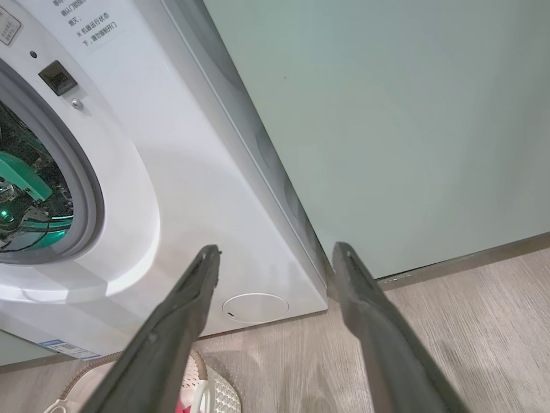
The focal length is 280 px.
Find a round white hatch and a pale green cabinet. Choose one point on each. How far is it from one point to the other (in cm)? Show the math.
Round white hatch: pixel (255, 307), depth ≈ 47.1 cm
Pale green cabinet: pixel (422, 115), depth ≈ 24.5 cm
Gap in the image plane ≈ 29.8 cm
Depth gap = 47.1 − 24.5 = 22.6 cm
Distance = √(gap in the image plane² + depth gap²) = √(29.8² + 22.6²) = 37.4 cm
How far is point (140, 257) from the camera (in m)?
0.39
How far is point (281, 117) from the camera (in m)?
0.24
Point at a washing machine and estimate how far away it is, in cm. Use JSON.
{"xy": [183, 172], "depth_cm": 27.2}
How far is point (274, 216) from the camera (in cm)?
32.5
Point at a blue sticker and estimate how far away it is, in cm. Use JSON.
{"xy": [62, 347], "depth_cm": 58.6}
